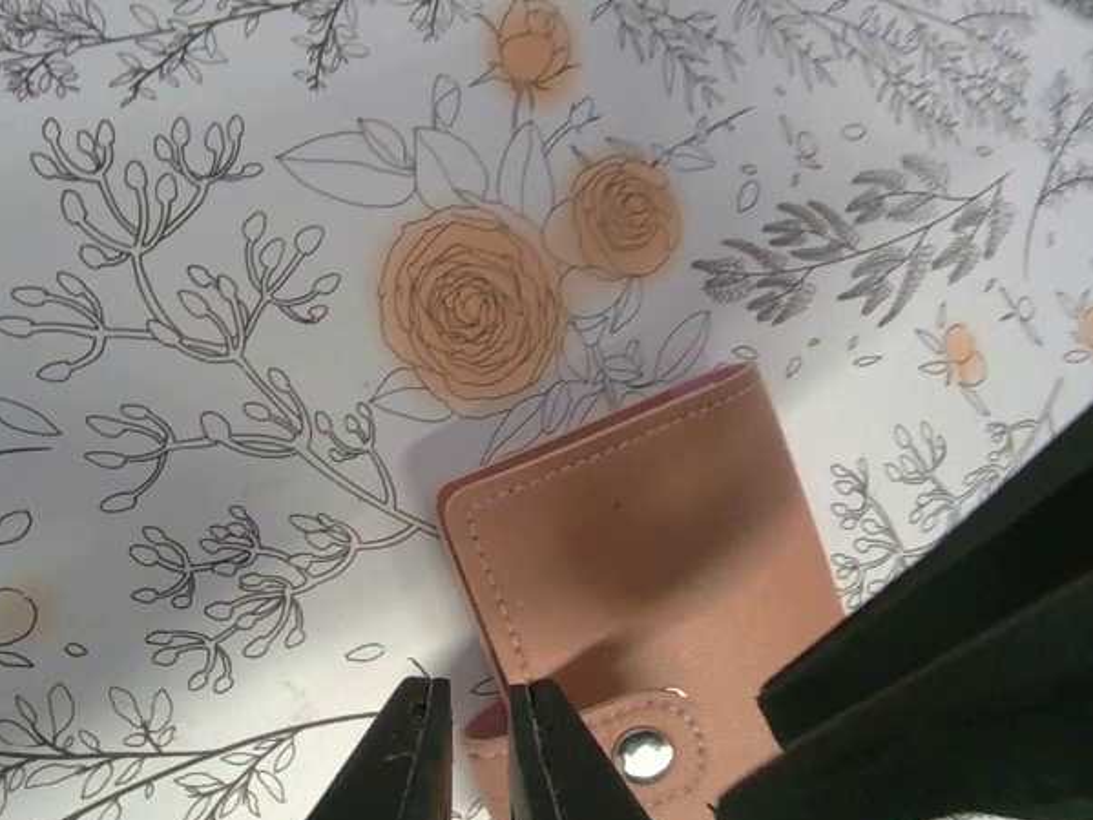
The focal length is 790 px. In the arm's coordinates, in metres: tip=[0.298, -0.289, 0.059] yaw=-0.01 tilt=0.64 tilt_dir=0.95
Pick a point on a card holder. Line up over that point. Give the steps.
Card holder: at (634, 539)
Spot straight below the gripper: (371, 647)
Offset right in the picture: about 0.044 m
Offset up in the picture: about 0.019 m
Picture right, in the arm's axes = (cos(yaw), sin(yaw)) = (cos(-0.01), sin(-0.01)) = (1.000, -0.010)
Picture up, in the arm's axes = (-sin(yaw), cos(yaw)) = (0.010, 1.000)
Move = offset right * picture right + offset up * picture up = 0.044 * (1.000, -0.010) + 0.019 * (0.010, 1.000) = (0.044, 0.019) m
Target = tip + move = (0.298, -0.289) + (0.044, 0.019) = (0.342, -0.270) m
Distance to move = sqrt(0.044^2 + 0.019^2) = 0.048 m
Lined up before moving (within 0.02 m)? 0.048 >= 0.02, so no
